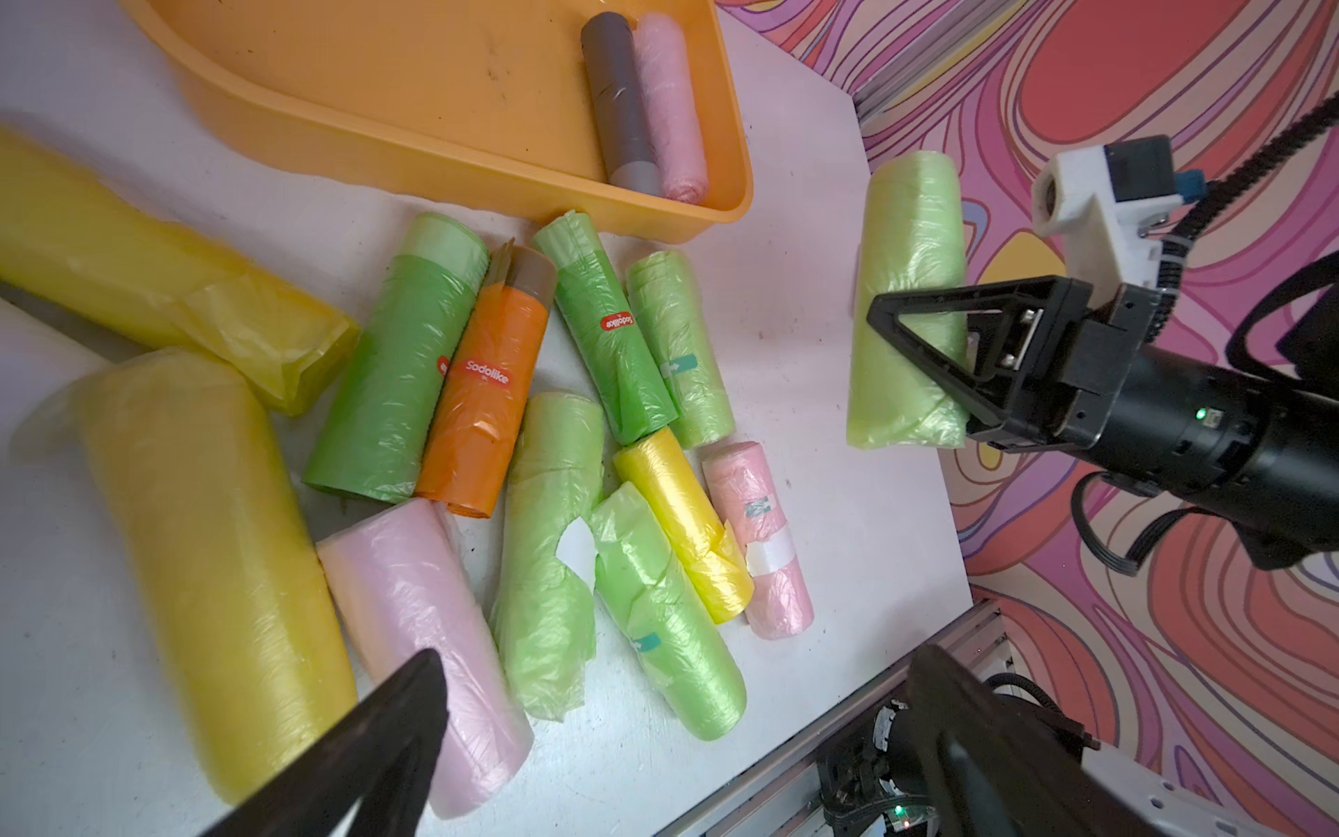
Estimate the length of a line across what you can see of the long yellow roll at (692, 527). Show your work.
Physical span ≈ 13.0 cm
Edges: (638, 443), (744, 607)
Span in the image = sqrt((744 - 638)^2 + (607 - 443)^2) = 195 px
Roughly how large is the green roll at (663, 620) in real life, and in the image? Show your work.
Physical span ≈ 15.6 cm
Edges: (600, 505), (725, 733)
Span in the image = sqrt((725 - 600)^2 + (733 - 505)^2) = 260 px
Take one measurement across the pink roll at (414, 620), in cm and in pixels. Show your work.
Physical span ≈ 12.6 cm
Edges: (370, 518), (490, 797)
Span in the image = sqrt((490 - 370)^2 + (797 - 518)^2) = 304 px
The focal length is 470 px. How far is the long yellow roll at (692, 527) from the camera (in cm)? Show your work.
Depth = focal length * physical span / span in the image = 470 * 13.0 / 195 = 31.3 cm
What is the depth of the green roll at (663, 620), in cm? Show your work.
Depth = focal length * physical span / span in the image = 470 * 15.6 / 260 = 28.2 cm
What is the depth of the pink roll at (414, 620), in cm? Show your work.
Depth = focal length * physical span / span in the image = 470 * 12.6 / 304 = 19.5 cm
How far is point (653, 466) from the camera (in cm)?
30.6
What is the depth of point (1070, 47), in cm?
55.6
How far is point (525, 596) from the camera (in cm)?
23.8
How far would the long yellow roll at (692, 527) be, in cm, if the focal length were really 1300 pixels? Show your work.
Depth = focal length * physical span / span in the image = 1300 * 13.0 / 195 = 86.7 cm
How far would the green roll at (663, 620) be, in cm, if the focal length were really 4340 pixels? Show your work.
Depth = focal length * physical span / span in the image = 4340 * 15.6 / 260 = 260.4 cm
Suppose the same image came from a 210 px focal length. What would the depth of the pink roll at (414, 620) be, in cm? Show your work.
Depth = focal length * physical span / span in the image = 210 * 12.6 / 304 = 8.7 cm
